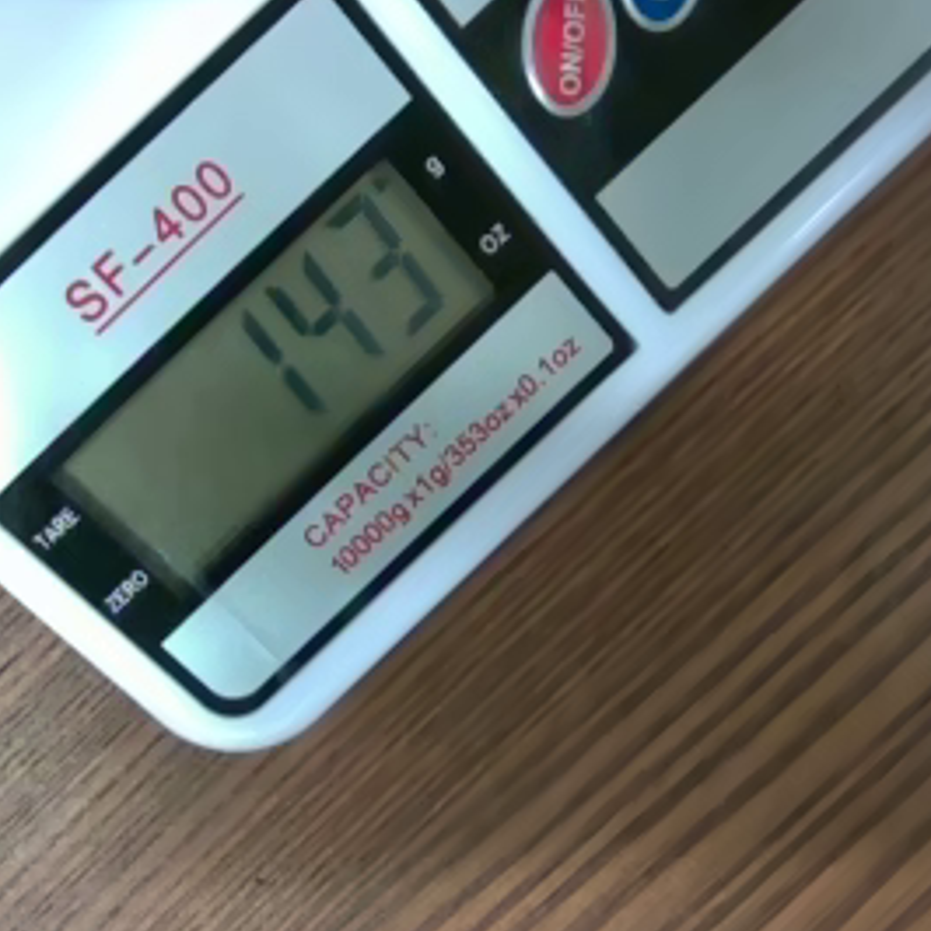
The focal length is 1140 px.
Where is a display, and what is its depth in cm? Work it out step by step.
Position in the image: (372, 288)
Edge pixels: (124, 533), (436, 221)
Apparent size = sqrt((436 - 124)^2 + (533 - 221)^2) = 441 px
Physical size: about 5.0 cm
Depth = focal length * physical size / apparent size = 1140 * 5.0 / 441 = 12.9 cm
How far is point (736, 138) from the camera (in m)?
0.135
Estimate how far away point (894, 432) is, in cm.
16.2
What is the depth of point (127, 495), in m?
0.129
